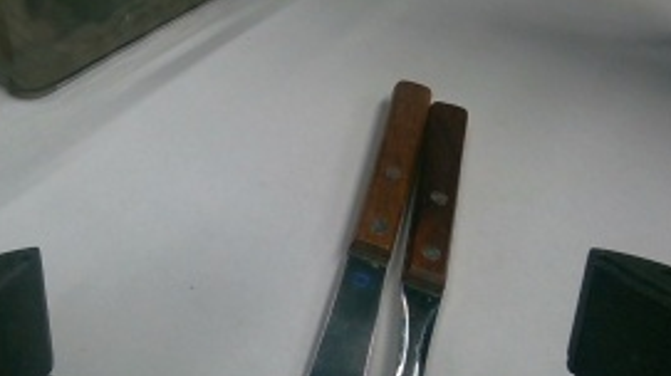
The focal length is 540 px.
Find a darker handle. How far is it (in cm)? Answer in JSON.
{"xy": [446, 117], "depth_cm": 21.9}
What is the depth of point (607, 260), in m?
0.08
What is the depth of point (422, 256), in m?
0.17
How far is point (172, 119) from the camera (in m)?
0.21
